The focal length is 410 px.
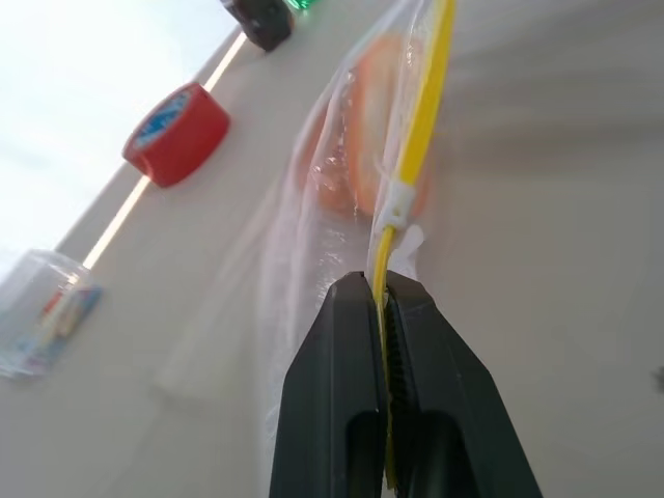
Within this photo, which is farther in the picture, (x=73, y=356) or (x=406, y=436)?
(x=73, y=356)

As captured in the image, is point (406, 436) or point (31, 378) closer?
point (406, 436)

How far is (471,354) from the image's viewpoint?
0.219 ft

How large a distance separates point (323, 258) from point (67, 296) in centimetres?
28.5

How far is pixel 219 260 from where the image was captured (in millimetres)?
274

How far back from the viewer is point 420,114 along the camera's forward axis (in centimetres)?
8.8

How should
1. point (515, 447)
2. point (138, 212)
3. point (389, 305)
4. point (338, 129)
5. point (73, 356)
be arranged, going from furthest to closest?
point (138, 212) → point (73, 356) → point (338, 129) → point (389, 305) → point (515, 447)

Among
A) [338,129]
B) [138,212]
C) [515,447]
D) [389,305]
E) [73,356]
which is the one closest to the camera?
[515,447]

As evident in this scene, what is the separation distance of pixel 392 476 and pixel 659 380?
9.0 cm

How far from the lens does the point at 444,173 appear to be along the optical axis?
19.8 cm

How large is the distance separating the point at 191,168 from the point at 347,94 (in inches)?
10.90

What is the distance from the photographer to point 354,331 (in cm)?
6.9

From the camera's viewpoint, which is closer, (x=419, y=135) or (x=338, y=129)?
(x=419, y=135)

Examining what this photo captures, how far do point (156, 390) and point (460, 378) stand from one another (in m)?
0.213

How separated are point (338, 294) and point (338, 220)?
0.329ft

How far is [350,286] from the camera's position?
0.081 metres

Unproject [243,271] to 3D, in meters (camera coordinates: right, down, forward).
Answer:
(-0.053, 0.012, 0.249)

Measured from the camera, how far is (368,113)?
0.159 m

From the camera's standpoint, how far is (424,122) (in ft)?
0.289

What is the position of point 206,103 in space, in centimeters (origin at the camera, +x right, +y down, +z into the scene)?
(-12.4, -14.9, 40.9)

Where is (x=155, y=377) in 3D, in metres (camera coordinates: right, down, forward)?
(-0.103, 0.073, 0.238)

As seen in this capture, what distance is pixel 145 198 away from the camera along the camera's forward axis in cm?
44.0
